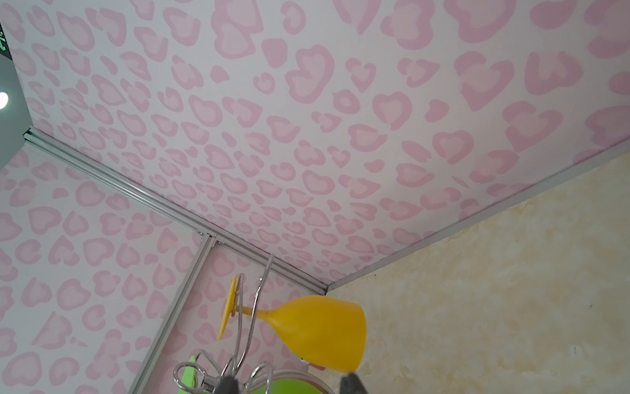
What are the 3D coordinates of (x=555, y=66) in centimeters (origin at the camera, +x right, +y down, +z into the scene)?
(28.0, -14.2, 41.3)

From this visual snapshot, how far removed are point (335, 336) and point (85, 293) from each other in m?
0.711

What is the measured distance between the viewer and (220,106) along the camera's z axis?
607 mm

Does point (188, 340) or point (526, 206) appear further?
point (188, 340)

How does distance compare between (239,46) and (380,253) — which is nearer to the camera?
(239,46)

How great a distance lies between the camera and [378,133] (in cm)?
55.0

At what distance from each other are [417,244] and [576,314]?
33.7cm

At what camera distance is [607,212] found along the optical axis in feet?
1.345

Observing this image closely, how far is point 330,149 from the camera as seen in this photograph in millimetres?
610

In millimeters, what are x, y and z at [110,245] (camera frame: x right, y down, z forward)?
(-556, 124, 819)

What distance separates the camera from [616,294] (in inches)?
14.20

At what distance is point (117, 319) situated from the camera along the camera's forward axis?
76.1 cm

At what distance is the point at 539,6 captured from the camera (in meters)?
0.375

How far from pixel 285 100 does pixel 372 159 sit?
184 millimetres

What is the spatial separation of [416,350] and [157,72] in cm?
66.2

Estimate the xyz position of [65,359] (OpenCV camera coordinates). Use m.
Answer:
(-0.580, 0.352, 0.681)

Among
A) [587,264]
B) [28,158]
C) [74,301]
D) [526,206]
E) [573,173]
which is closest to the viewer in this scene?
[587,264]

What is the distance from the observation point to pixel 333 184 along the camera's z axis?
674 millimetres

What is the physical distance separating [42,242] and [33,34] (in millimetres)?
455

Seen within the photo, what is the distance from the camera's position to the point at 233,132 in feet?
2.124

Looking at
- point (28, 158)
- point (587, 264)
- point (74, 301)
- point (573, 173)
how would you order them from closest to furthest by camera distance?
point (587, 264)
point (573, 173)
point (74, 301)
point (28, 158)

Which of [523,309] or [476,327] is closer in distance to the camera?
[523,309]

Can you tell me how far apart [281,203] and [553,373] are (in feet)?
1.830
